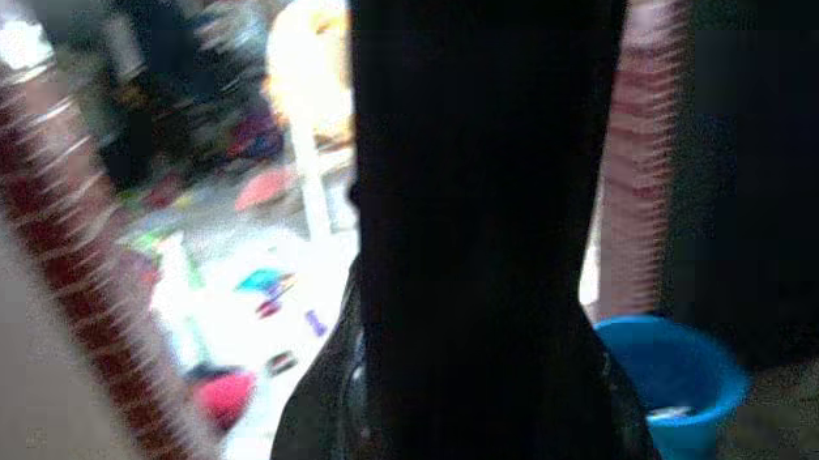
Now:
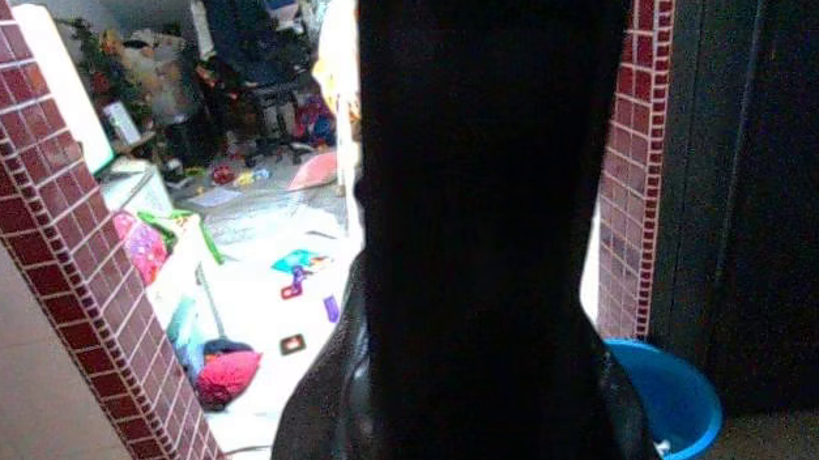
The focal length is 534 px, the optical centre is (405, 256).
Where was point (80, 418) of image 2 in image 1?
[104, 459]
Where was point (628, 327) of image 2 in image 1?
[636, 302]
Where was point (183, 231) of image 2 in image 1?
[164, 254]
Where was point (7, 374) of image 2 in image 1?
[21, 419]
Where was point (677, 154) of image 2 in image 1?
[680, 139]
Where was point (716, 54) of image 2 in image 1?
[713, 46]
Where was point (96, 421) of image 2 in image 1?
out of view
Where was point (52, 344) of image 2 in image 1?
[78, 379]
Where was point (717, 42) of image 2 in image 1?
[715, 35]
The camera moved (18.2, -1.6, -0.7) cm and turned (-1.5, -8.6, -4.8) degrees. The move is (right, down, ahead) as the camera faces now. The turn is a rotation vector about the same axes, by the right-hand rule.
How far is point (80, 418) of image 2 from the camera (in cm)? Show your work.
Same point in image 1: (104, 459)
Lens distortion: small
With the camera's turn undone = (104, 459) rotated by (1.5, 8.6, 4.8) degrees = (190, 409)
Disparity in x = 190 - 80 = 110 px
Pixels from centre = 190 - 405 = -215 px
Depth = (focal length * move right - pixels from centre * move ahead) / disparity = (534 * 18.2 - (-215) * (-0.7)) / 110 = (9718.8 - 150.5) / 110 = 9568.3 / 110 = 87.0 cm
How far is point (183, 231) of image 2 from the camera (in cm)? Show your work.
Same point in image 1: (164, 254)
Lens distortion: small
With the camera's turn undone = (164, 254) rotated by (1.5, 8.6, 4.8) degrees = (256, 225)
Disparity in x = 256 - 183 = 73 px
Pixels from centre = 256 - 405 = -149 px
Depth = (focal length * move right - pixels from centre * move ahead) / disparity = (534 * 18.2 - (-149) * (-0.7)) / 73 = (9718.8 - 104.3) / 73 = 9614.5 / 73 = 131.7 cm
